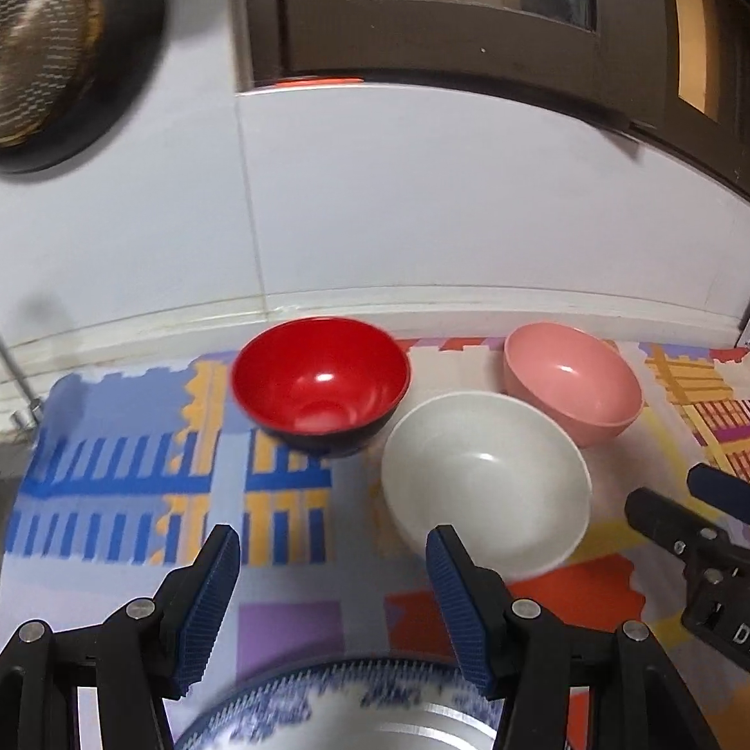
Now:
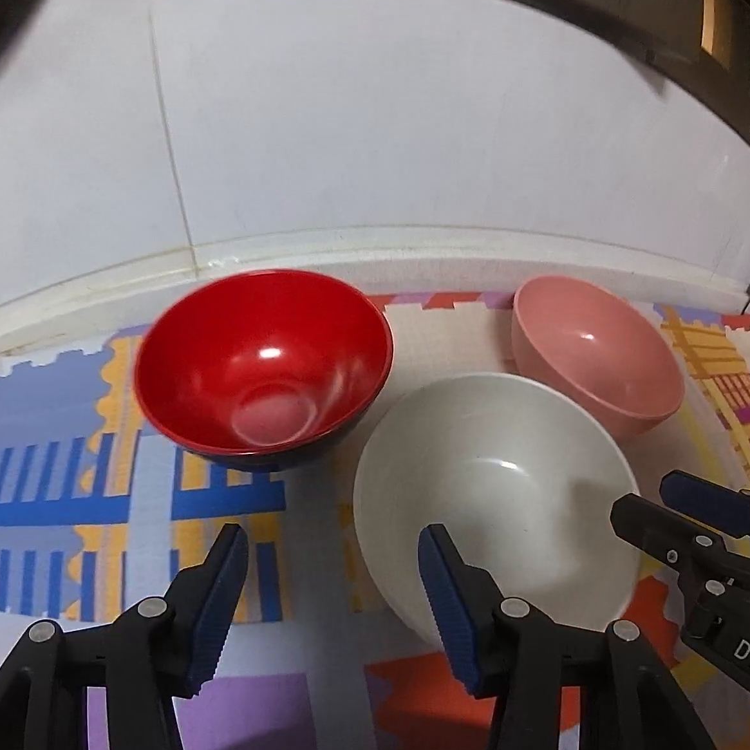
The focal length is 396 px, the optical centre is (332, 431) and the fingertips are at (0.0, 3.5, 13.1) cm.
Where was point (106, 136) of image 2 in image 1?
[202, 203]
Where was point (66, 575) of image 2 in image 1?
[154, 531]
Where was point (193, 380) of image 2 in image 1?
[268, 394]
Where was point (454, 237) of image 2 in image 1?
[466, 293]
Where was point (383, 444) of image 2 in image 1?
[401, 441]
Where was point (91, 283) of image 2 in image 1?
[178, 316]
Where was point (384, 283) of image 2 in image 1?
[410, 330]
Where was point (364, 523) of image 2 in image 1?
[387, 498]
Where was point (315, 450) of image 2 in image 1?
[354, 446]
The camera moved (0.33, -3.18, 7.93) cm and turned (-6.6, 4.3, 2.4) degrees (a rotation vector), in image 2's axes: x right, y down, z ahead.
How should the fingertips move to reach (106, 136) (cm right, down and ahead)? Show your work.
Same point in image 1: (202, 203)
Lens distortion: too large to triangulate
Estimated depth ≈ 15.8 cm
Right of the camera ≈ -13.6 cm
Down from the camera ≈ -17.7 cm
From the fingertips = (right, down, depth) − fingertips = (-13.6, -17.7, 15.8) − (0.0, 3.5, 13.1) = (-13.6, -21.2, 2.7) cm
Between the fingers? no
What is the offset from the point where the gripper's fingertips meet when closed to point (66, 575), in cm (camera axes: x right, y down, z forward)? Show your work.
Same point in image 1: (154, 531)
Lens distortion: too large to triangulate
Estimated depth ≈ 17.0 cm
Right of the camera ≈ -14.5 cm
Down from the camera ≈ 7.8 cm
From the fingertips = (right, down, depth) − fingertips = (-14.5, 7.8, 17.0) − (0.0, 3.5, 13.1) = (-14.5, 4.3, 3.9) cm
Between the fingers? no
